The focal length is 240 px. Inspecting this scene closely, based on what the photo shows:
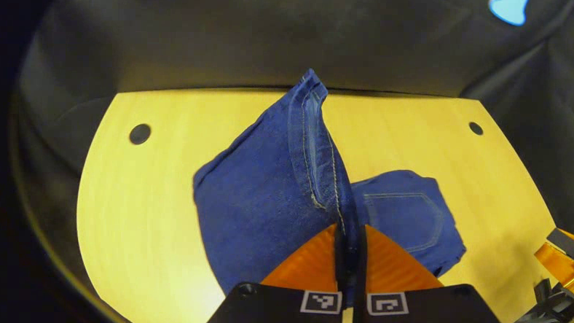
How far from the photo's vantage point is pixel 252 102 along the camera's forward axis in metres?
0.485

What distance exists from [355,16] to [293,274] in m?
0.391

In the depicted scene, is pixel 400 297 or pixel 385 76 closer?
pixel 400 297

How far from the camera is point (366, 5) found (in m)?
0.275

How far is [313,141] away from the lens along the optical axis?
0.163 metres

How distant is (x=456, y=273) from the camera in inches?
11.73

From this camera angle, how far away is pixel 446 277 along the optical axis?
0.297 meters

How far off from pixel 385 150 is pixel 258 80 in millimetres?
309

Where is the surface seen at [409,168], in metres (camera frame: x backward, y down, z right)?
(-0.427, 0.022, 0.247)

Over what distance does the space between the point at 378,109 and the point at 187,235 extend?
0.504 m

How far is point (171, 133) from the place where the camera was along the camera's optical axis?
0.427 m

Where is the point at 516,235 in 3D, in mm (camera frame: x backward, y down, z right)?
(-326, 235, 511)

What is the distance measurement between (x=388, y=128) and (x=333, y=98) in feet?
0.501

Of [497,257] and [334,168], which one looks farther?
[497,257]

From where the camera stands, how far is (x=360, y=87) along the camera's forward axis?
47.2 centimetres

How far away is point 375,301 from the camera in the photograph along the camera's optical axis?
0.064m

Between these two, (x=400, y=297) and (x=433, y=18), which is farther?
(x=433, y=18)

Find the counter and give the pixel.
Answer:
[131, 211]
